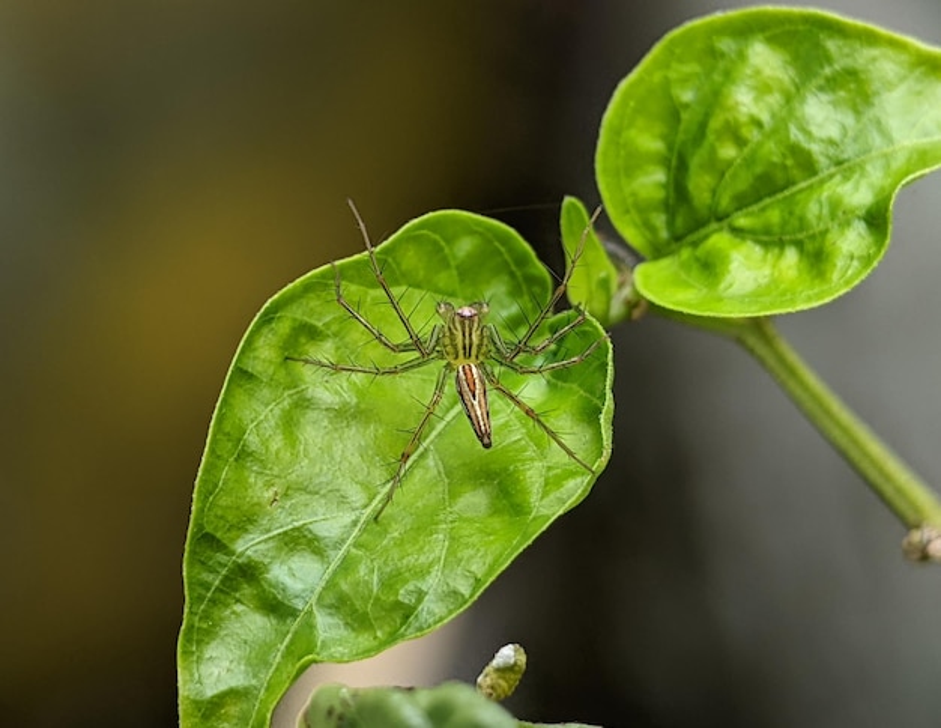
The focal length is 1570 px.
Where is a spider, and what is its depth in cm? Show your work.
Pixel: (460, 357)
Opposite edges: (286, 357), (583, 360)
Size in the image = sqrt((583 - 286)**2 + (360 - 357)**2) = 297 px
True size ~ 1.8 cm
Depth = focal length * true size / size in the image = 1570 * 1.8 / 297 = 9.5 cm
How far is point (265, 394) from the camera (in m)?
0.09
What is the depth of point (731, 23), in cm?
9.1
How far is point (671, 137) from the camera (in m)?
0.10
